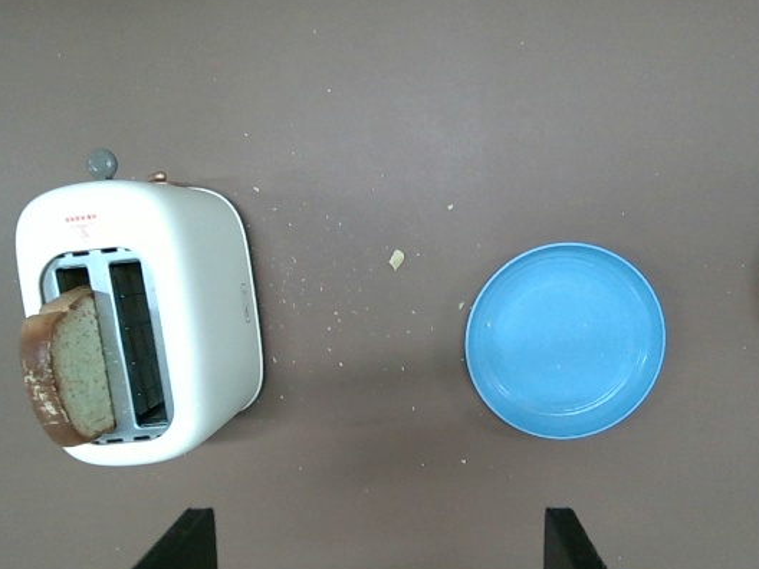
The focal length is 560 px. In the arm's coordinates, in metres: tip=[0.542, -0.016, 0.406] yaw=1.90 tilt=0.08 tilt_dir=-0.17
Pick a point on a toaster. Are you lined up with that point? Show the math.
Toaster: pixel (158, 246)
Going straight down, the gripper lands at: (423, 306)
Gap right in the picture: about -0.190 m
Gap up in the picture: about 0.072 m
Picture right, in the arm's axes = (cos(yaw), sin(yaw)) = (cos(1.90), sin(1.90)) = (-0.323, 0.946)
Picture up, in the arm's axes = (-sin(yaw), cos(yaw)) = (-0.946, -0.323)
Move = gap right * picture right + gap up * picture up = -0.190 * (-0.323, 0.946) + 0.072 * (-0.946, -0.323) = (-0.007, -0.203) m
Goal = tip + move = (0.542, -0.016) + (-0.007, -0.203) = (0.535, -0.219) m
Length of the move = sqrt((-0.007)^2 + (-0.203)^2) = 0.203 m
Lined up (within 0.02 m)? 0.203 >= 0.02, so no
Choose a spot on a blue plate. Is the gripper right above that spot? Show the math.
Blue plate: pixel (564, 345)
Going straight down, the gripper lands at: (423, 306)
Gap right in the picture: about 0.143 m
Gap up in the picture: about -0.042 m
Picture right, in the arm's axes = (cos(yaw), sin(yaw)) = (cos(1.90), sin(1.90)) = (-0.323, 0.946)
Picture up, in the arm's axes = (-sin(yaw), cos(yaw)) = (-0.946, -0.323)
Move = gap right * picture right + gap up * picture up = 0.143 * (-0.323, 0.946) + (-0.042) * (-0.946, -0.323) = (-0.006, 0.149) m
Goal = tip + move = (0.542, -0.016) + (-0.006, 0.149) = (0.536, 0.133) m
Length of the move = sqrt((-0.006)^2 + 0.149^2) = 0.149 m
Lined up (within 0.02 m)? 0.149 >= 0.02, so no
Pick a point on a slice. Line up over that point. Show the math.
Slice: pixel (65, 378)
Going straight down, the gripper lands at: (423, 306)
Gap right in the picture: about -0.237 m
Gap up in the picture: about -0.013 m
Picture right, in the arm's axes = (cos(yaw), sin(yaw)) = (cos(1.90), sin(1.90)) = (-0.323, 0.946)
Picture up, in the arm's axes = (-sin(yaw), cos(yaw)) = (-0.946, -0.323)
Move = gap right * picture right + gap up * picture up = -0.237 * (-0.323, 0.946) + (-0.013) * (-0.946, -0.323) = (0.089, -0.220) m
Goal = tip + move = (0.542, -0.016) + (0.089, -0.220) = (0.631, -0.236) m
Length of the move = sqrt(0.089^2 + (-0.220)^2) = 0.237 m
Lined up to begin with (within 0.02 m)? 0.237 >= 0.02, so no
